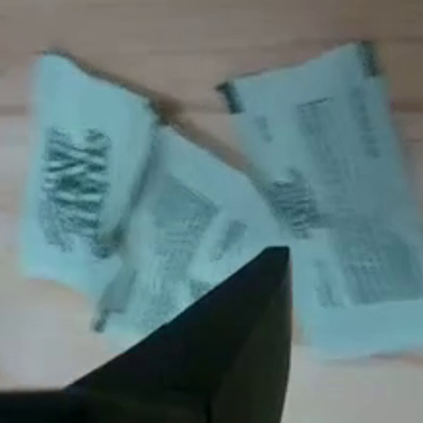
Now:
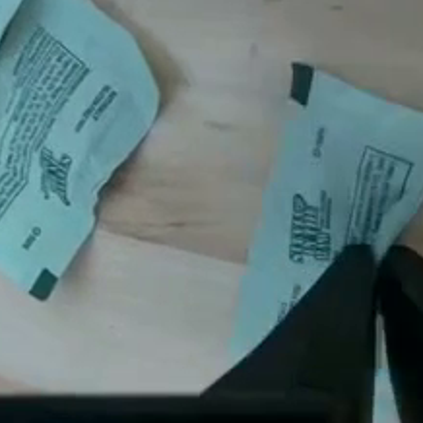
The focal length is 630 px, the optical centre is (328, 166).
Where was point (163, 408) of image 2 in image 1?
on the gripper
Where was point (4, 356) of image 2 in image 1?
hidden
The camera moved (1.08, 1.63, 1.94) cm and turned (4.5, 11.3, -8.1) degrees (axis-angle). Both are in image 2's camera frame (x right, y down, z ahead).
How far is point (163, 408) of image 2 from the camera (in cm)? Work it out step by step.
Match in image 1: it moves with the camera, so can't triangulate
Estimated depth: about 3.5 cm
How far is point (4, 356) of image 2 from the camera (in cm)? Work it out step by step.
Match in image 1: hidden, so can't triangulate
Estimated depth: about 11.4 cm
